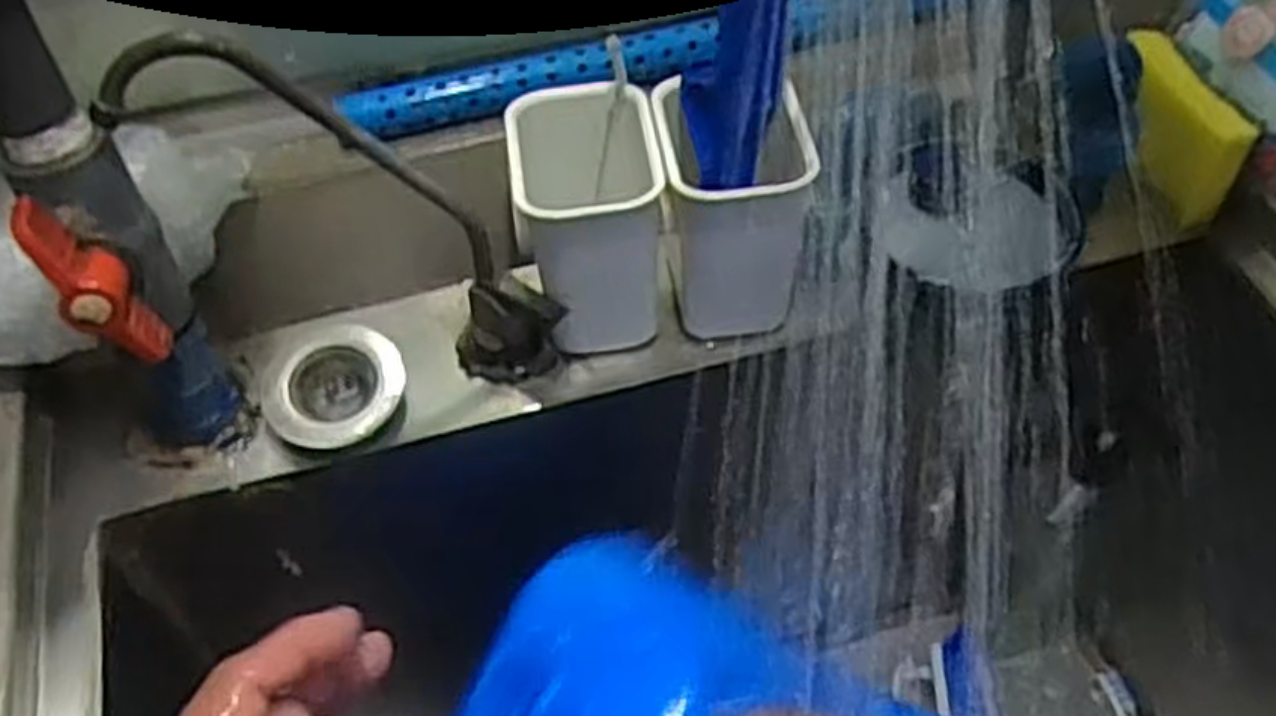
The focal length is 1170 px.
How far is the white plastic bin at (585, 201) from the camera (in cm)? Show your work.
Edges: (574, 84), (612, 352)
True size ~ 14.0 cm
Apparent size = sqrt((612 - 574)**2 + (352 - 84)**2) = 271 px
Distance from the camera = focal length * true size / apparent size = 1170 * 14.0 / 271 = 60.4 cm
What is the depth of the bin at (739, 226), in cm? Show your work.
Edges: (679, 76), (711, 340)
True size ~ 13.9 cm
Apparent size = sqrt((711 - 679)**2 + (340 - 76)**2) = 266 px
Distance from the camera = focal length * true size / apparent size = 1170 * 13.9 / 266 = 61.1 cm
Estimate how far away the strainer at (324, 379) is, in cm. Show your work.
Edges: (259, 386), (406, 386)
True size ~ 7.8 cm
Apparent size = 406 - 259 = 147 px
Distance from the camera = focal length * true size / apparent size = 1170 * 7.8 / 147 = 62.1 cm
